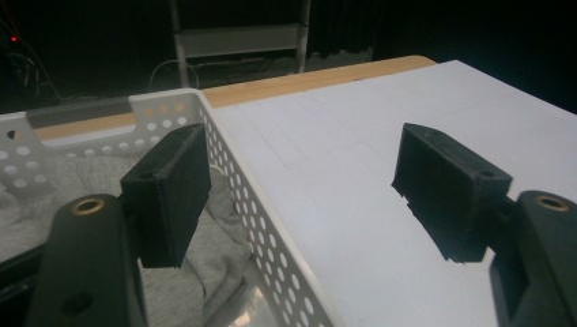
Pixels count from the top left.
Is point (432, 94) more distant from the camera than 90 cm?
No
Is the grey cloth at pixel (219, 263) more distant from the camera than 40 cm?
No
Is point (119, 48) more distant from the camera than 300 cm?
No
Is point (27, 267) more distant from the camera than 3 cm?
Yes
